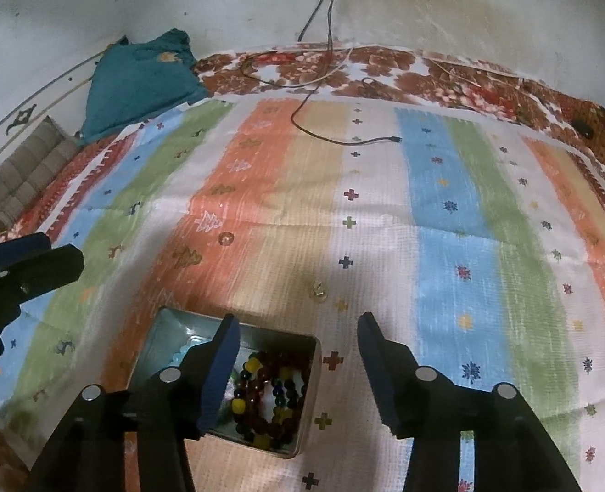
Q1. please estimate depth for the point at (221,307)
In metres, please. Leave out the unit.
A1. 0.287

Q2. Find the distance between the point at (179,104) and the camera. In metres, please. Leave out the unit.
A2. 0.653

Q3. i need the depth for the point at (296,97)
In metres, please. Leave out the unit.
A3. 0.617

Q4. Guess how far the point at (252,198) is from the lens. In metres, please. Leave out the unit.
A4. 0.392

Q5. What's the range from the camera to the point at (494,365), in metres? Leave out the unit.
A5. 0.215

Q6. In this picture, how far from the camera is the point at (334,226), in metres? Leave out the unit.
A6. 0.345

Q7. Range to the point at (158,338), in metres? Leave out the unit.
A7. 0.212

